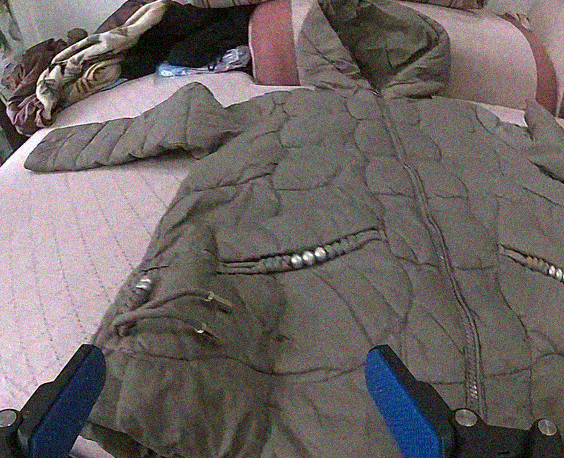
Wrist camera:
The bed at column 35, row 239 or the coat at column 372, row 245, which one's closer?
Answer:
coat
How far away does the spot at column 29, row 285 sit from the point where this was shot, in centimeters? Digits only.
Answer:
26.9
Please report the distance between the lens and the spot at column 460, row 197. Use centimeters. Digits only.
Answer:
31.0
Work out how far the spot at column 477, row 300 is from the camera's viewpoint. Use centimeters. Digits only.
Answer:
21.0
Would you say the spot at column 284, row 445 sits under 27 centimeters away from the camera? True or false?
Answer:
True.
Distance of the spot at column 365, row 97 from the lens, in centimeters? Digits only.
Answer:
51.4
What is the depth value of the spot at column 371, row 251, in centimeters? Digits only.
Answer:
24.4
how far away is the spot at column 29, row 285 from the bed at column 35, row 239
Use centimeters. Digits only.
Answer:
8.4
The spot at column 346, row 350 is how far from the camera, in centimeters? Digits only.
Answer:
18.6
